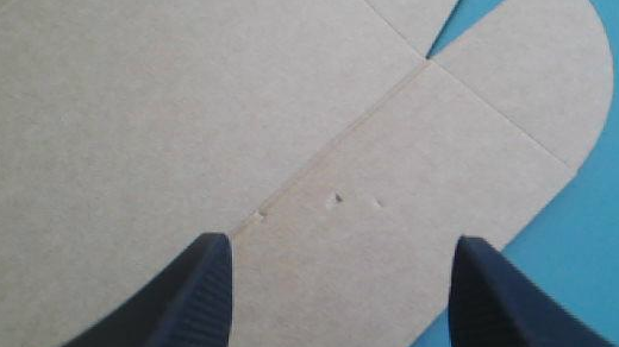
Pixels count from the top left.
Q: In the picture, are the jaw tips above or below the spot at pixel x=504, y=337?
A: Above
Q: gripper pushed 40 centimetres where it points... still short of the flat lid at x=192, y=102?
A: Nope
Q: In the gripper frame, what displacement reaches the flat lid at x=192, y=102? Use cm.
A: left: 7.8, down: 2.8, forward: 19.5
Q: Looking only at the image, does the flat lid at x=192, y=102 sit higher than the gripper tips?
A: Yep
